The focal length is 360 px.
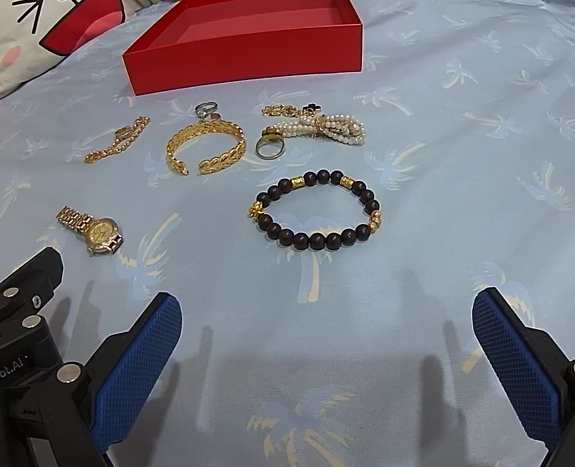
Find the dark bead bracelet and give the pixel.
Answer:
(318, 208)

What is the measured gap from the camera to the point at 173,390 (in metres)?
0.14

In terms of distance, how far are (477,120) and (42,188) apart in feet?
1.18

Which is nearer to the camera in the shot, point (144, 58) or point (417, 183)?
point (417, 183)

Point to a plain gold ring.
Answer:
[268, 147]

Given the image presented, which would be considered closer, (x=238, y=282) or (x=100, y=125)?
(x=238, y=282)

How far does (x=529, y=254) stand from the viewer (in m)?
0.16

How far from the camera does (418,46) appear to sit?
345 millimetres

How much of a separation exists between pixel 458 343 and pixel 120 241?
0.606ft

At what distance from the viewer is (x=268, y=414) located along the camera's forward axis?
128 mm

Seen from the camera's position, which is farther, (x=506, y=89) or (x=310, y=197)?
(x=506, y=89)

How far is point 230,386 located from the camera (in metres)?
0.14

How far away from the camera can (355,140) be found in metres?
0.24

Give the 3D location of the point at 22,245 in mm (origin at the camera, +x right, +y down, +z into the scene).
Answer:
(-190, 14, 206)

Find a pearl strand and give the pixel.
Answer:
(326, 126)

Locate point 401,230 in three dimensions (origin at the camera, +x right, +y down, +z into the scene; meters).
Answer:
(0.059, -0.001, 0.182)

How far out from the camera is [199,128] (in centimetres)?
26.6

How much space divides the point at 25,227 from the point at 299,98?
0.25 meters

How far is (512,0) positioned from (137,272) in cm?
68.4

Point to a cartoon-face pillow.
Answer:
[31, 8]

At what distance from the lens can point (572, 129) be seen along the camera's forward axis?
0.23 meters
